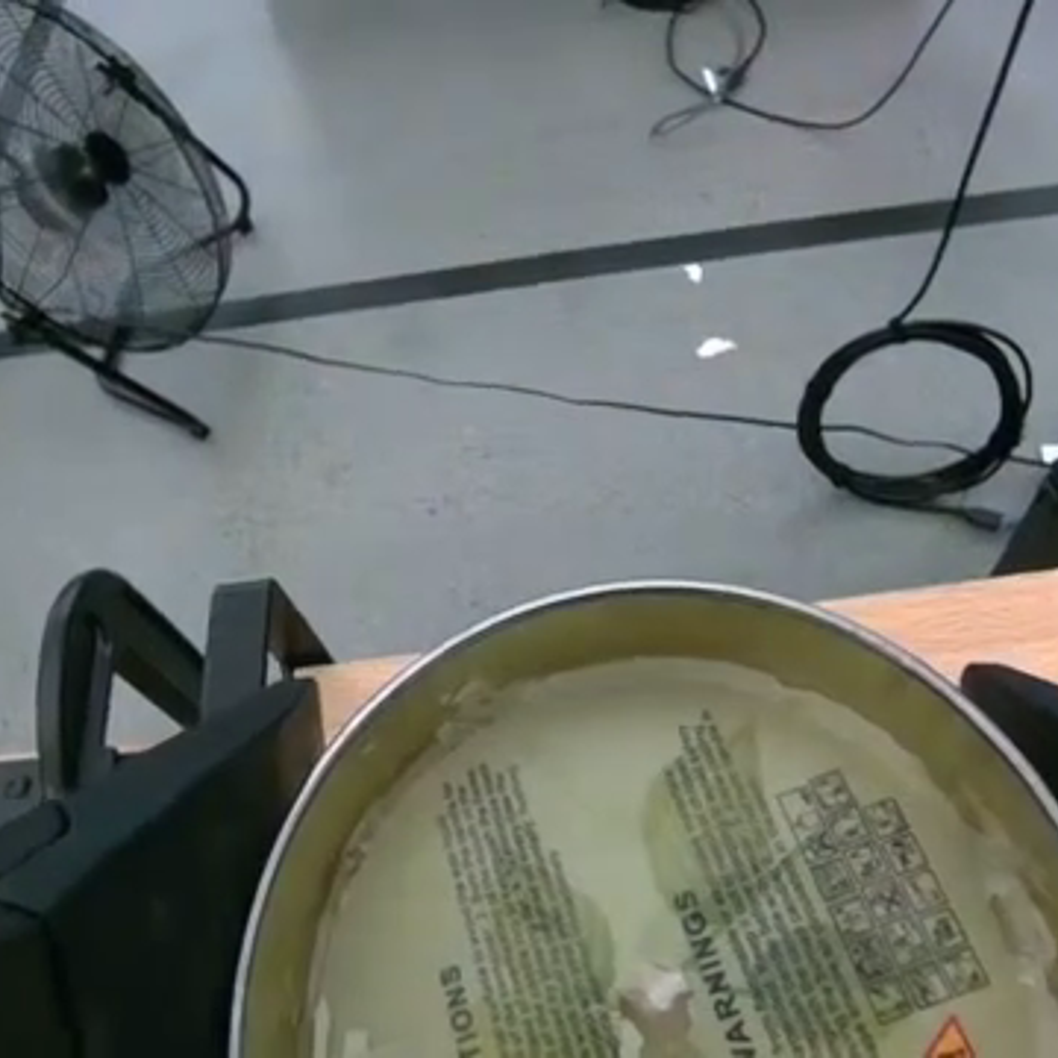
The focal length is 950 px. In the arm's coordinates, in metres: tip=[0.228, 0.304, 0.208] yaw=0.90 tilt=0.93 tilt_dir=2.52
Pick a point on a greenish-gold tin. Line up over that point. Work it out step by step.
Greenish-gold tin: pixel (671, 839)
Where the gripper would land: (633, 705)
Error right in the image ≈ 0.003 m
Error up in the image ≈ -0.017 m
Image right, in the arm's axes = (cos(yaw), sin(yaw)) = (cos(0.90), sin(0.90)) = (0.622, 0.783)
Image up, in the arm's axes = (-sin(yaw), cos(yaw)) = (-0.783, 0.622)
Move = error right * image right + error up * image up = 0.003 * (0.622, 0.783) + (-0.017) * (-0.783, 0.622) = (0.015, -0.008) m
New position = tip + move = (0.228, 0.304) + (0.015, -0.008) = (0.243, 0.296) m
Distance to move = sqrt(0.015^2 + (-0.008)^2) = 0.017 m
Lined up before moving (within 0.02 m)? 0.017 < 0.02, so yes
